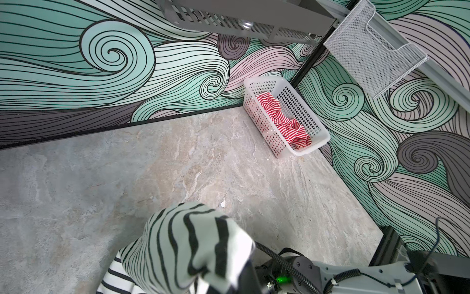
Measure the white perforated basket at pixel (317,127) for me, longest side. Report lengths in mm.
339 millimetres
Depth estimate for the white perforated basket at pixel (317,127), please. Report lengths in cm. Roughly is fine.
66 centimetres
